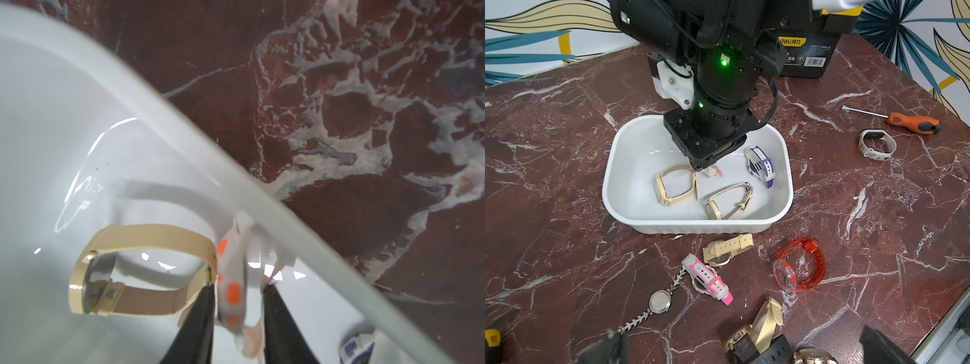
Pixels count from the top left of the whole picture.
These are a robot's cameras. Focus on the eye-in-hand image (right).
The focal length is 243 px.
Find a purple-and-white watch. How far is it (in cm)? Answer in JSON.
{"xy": [759, 165], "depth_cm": 39.5}
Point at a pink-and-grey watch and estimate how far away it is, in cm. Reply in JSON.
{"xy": [709, 278], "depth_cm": 29.9}
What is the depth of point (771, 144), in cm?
38.6
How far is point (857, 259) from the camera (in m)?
0.370
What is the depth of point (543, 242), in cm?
33.0
